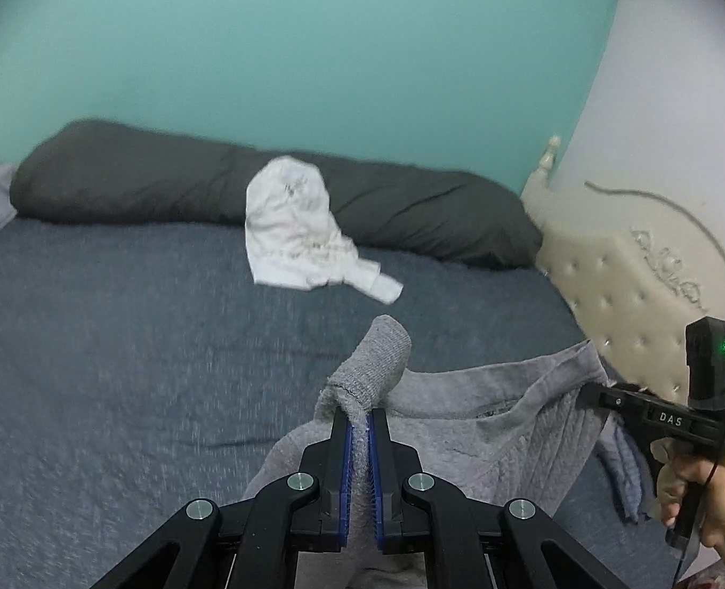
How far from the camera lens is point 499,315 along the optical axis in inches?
33.70

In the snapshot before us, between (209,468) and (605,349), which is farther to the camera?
(605,349)

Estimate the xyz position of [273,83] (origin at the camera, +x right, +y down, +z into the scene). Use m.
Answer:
(-0.266, -0.657, 0.822)

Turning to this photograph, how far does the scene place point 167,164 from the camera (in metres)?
0.68

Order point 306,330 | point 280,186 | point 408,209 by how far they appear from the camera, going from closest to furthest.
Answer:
point 306,330 < point 280,186 < point 408,209

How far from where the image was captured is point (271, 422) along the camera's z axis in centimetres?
43.4

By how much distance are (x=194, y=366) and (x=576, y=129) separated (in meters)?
1.53

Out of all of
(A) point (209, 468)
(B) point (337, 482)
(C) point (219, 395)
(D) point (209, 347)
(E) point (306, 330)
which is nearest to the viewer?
(B) point (337, 482)

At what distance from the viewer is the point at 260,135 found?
3.016ft

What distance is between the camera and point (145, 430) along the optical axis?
1.122 feet

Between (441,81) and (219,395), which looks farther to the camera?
(441,81)

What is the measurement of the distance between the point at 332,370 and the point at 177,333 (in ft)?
0.92

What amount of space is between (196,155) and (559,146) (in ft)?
4.42

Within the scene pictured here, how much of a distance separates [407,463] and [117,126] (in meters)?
1.09

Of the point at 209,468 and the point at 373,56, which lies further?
the point at 373,56

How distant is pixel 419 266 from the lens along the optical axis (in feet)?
3.09

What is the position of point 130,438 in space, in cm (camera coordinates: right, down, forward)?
(-31.3, 18.4, 32.2)

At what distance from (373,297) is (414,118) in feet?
2.22

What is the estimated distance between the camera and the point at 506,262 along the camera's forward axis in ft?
3.50

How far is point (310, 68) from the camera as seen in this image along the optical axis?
32.22 inches

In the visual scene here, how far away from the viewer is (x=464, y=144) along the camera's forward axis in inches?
42.81

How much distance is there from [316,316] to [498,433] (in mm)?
509

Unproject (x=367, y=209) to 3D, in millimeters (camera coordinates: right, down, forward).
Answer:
(14, -236, 884)
